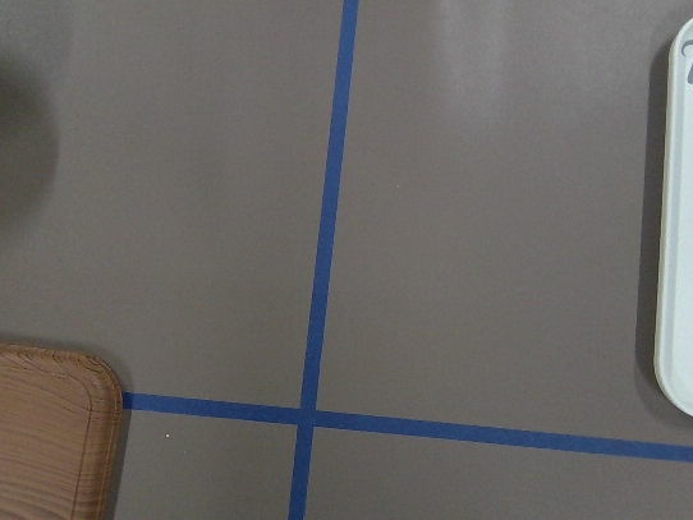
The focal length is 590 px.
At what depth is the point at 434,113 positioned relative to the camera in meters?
0.39

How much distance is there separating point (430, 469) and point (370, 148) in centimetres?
20.7

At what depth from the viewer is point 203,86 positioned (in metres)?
0.39

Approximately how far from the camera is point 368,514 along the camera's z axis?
362mm

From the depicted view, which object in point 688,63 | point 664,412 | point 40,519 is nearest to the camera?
point 40,519

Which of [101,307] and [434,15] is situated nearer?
[101,307]

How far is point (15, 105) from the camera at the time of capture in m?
0.39

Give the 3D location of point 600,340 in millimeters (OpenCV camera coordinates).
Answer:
(162, 52, 376)

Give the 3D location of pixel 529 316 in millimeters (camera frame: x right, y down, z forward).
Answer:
(117, 36, 377)

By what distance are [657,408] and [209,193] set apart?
317 millimetres

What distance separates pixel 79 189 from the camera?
15.01 inches

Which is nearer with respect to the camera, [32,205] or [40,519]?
[40,519]

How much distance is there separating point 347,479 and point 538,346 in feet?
0.48

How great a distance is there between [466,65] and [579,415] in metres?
0.24

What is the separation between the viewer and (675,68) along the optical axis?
1.279ft

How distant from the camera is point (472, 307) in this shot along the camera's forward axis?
1.239 feet

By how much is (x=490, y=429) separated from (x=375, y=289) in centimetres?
11.4

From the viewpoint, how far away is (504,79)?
0.40 m

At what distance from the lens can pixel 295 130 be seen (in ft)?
1.27

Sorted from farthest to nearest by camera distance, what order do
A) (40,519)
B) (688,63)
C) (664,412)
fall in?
(688,63), (664,412), (40,519)

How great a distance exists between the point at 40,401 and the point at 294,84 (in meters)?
0.25

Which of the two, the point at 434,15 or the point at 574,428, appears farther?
the point at 434,15

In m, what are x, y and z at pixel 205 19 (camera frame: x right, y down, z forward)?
(-0.093, -0.158, 0.395)
